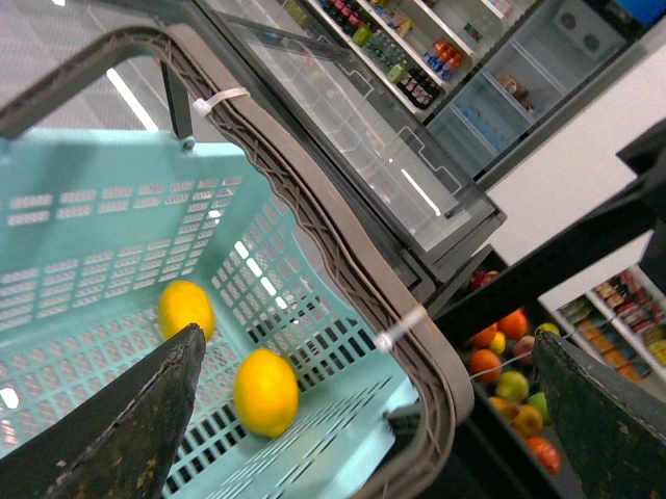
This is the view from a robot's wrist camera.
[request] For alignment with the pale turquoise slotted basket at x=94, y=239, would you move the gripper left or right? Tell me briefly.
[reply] left
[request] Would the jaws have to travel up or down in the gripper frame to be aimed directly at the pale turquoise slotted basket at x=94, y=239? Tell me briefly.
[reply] The gripper should go down.
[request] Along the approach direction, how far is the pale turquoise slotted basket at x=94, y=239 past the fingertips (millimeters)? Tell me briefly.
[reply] The pale turquoise slotted basket at x=94, y=239: 223 mm.
